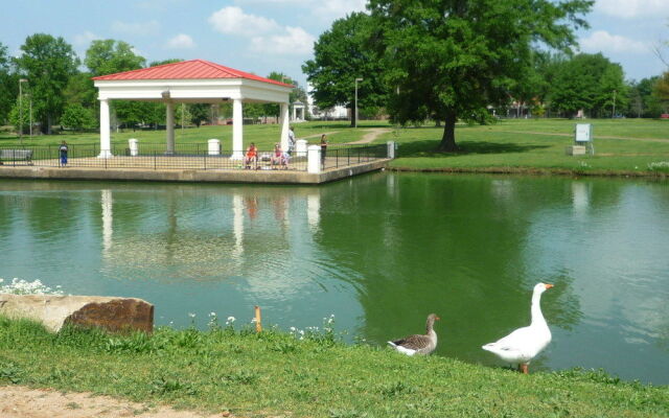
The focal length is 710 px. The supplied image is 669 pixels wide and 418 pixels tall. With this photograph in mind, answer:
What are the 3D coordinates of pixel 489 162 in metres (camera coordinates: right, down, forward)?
(8.39, -2.51, 38.19)

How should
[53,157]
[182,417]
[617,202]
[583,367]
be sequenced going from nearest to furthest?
[182,417] → [583,367] → [617,202] → [53,157]

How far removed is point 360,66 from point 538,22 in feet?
134

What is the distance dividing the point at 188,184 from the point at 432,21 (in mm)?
18382

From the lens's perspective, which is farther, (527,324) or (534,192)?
(534,192)

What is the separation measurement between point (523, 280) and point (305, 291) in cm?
410

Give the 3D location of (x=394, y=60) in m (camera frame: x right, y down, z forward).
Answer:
(3.54, -8.76, 41.56)

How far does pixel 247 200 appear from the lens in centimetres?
2536

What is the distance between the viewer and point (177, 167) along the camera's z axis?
33.7 metres

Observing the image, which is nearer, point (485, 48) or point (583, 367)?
point (583, 367)

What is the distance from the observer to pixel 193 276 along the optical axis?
1311 cm

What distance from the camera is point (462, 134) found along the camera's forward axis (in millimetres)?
60781

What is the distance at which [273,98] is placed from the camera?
39688mm

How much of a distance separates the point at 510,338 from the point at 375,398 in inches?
117

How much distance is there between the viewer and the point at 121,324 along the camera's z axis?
7.73 metres

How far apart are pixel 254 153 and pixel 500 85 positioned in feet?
50.8

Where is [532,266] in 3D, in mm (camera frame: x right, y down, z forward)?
(3998, 1171, 14258)

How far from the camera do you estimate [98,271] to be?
13.5m

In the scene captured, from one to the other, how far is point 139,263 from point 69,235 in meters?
4.46

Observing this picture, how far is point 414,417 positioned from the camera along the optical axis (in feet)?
17.1

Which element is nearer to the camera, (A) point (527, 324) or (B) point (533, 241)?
(A) point (527, 324)

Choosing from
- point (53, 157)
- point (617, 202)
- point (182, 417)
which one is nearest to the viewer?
point (182, 417)

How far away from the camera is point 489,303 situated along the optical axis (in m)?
11.6
